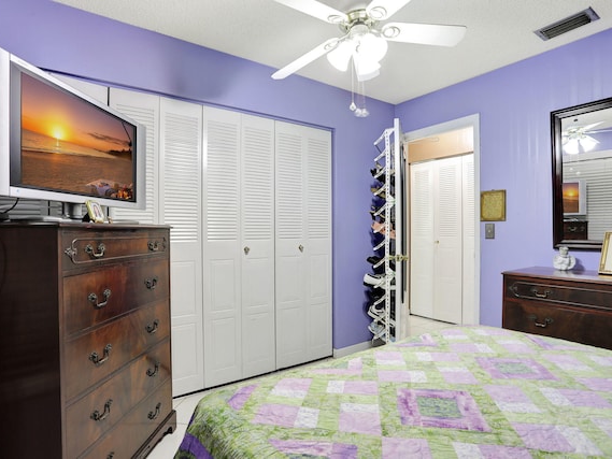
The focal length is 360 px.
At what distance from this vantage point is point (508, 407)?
39.3 inches

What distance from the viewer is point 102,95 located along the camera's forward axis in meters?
2.30

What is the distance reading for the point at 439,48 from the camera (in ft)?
8.71

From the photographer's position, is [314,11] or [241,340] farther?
[241,340]

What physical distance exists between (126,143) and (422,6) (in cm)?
192

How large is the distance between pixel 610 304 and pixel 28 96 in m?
3.16

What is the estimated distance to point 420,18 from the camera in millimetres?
2254

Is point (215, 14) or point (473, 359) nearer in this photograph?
point (473, 359)

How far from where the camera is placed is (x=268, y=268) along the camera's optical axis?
3008 millimetres

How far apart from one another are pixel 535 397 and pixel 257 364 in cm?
225

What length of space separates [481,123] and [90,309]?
3.22 metres

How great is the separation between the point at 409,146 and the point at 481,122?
6.02ft

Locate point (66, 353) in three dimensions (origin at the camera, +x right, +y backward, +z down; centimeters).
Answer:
(-86, -127, 44)

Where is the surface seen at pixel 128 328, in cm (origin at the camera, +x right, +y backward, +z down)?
(-84, -167, 47)

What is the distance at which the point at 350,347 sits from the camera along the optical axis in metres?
3.52

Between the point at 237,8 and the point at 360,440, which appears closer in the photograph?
the point at 360,440

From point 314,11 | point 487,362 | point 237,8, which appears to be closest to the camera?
point 487,362

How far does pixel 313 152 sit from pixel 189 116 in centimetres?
116

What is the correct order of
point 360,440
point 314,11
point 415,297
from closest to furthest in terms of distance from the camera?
point 360,440, point 314,11, point 415,297

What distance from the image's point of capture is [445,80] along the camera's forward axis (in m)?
3.26

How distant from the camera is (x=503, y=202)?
300 cm

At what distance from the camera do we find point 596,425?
907 mm

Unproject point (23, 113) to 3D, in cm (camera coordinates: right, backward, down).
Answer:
(-115, -143, -47)
